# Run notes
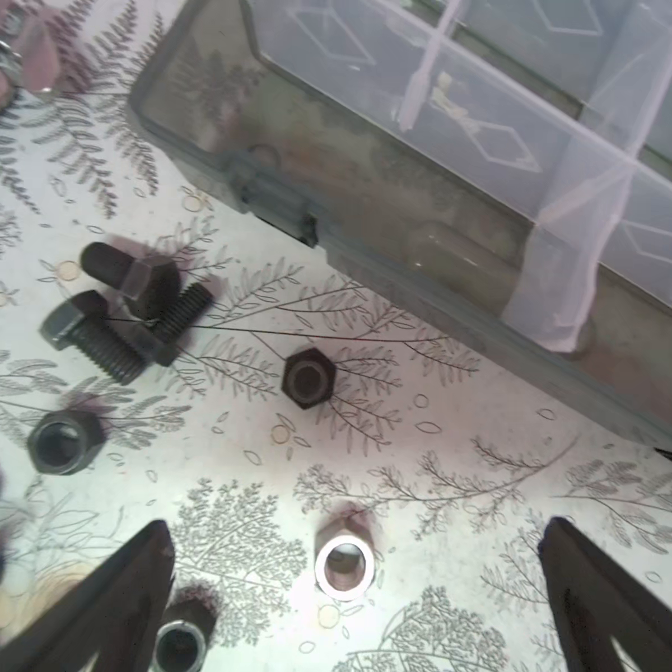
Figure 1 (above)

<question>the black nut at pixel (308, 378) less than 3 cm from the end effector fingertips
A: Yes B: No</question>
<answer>B</answer>
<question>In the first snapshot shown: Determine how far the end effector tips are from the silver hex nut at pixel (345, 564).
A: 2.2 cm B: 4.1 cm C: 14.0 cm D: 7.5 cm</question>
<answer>D</answer>
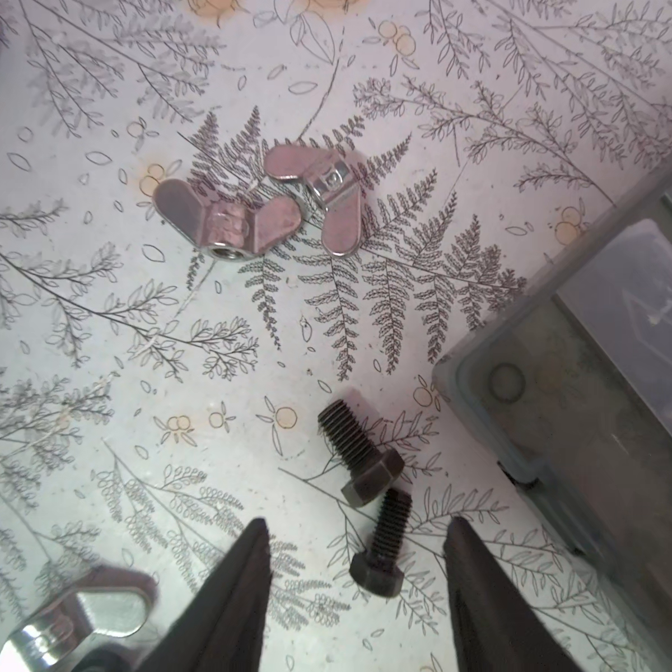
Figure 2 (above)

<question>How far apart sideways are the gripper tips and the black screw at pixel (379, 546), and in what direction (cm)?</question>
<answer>0.9 cm to the right</answer>
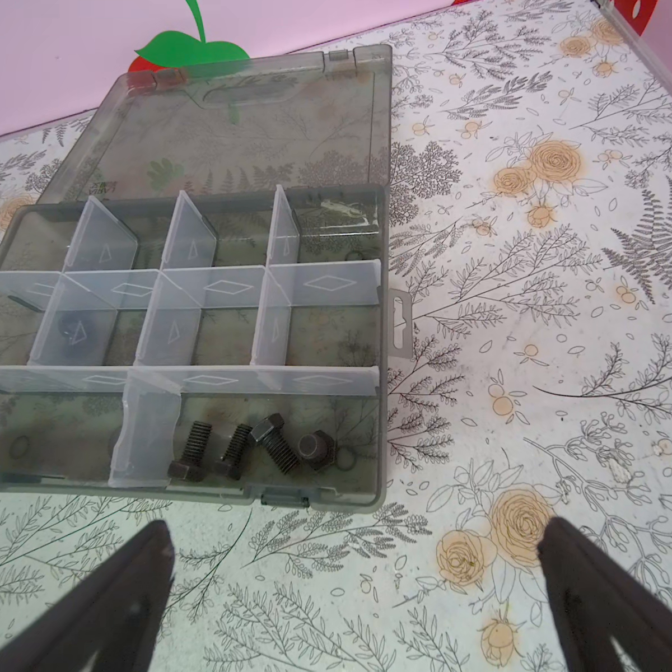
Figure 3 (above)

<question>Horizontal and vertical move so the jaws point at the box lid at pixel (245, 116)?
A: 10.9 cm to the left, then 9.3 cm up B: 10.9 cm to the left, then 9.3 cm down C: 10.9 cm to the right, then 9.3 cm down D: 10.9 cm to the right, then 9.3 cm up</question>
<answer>A</answer>
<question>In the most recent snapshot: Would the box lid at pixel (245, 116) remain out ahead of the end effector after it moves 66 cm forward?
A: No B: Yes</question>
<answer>A</answer>
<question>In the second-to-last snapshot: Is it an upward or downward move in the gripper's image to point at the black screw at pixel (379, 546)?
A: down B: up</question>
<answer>A</answer>
